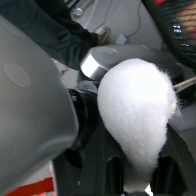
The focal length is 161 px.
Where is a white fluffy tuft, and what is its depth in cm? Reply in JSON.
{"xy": [134, 108], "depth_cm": 5.9}
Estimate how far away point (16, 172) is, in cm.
10.9
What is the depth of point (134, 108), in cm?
5.9
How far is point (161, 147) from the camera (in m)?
0.064
